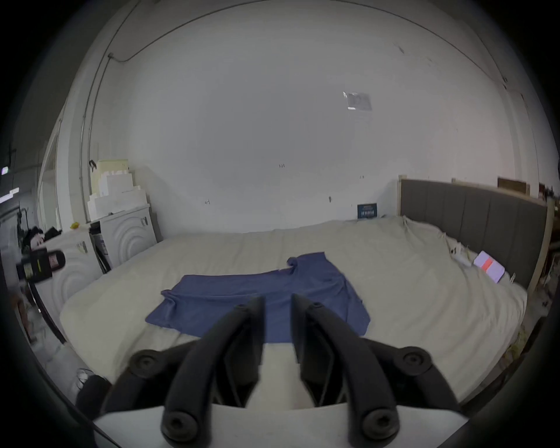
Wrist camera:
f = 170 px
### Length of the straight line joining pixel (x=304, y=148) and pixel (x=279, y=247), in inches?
approx. 29.7 inches

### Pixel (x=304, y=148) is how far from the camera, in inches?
approx. 44.8 inches

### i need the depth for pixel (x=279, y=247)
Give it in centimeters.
approx. 87.4 centimeters

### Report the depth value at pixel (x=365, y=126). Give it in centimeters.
approx. 104.8 centimeters

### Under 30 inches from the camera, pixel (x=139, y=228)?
no

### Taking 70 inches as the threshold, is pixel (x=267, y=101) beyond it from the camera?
no

